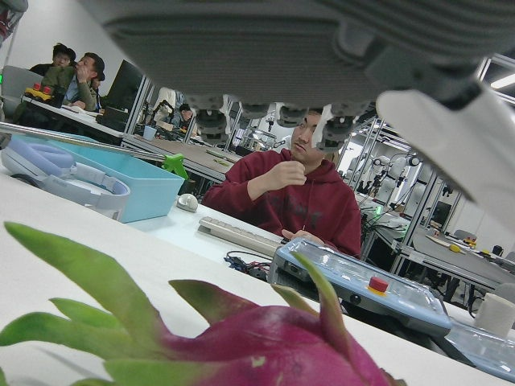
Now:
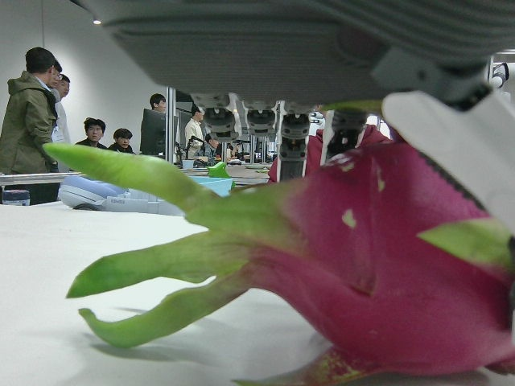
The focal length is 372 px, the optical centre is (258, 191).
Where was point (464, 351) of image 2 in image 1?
out of view
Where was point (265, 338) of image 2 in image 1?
out of view
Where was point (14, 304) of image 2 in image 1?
out of view
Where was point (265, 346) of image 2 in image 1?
out of view
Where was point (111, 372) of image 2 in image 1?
out of view
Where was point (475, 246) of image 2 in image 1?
out of view
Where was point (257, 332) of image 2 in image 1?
out of view
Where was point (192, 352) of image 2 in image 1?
out of view
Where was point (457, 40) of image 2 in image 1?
on the gripper
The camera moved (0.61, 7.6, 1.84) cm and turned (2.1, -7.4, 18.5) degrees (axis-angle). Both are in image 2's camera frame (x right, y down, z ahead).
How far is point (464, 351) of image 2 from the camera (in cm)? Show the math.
Same point in image 1: out of view, so can't triangulate
Depth by eye ≈ 11.4 cm
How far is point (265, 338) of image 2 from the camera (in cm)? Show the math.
Same point in image 1: out of view, so can't triangulate
Depth by eye ≈ 19.5 cm
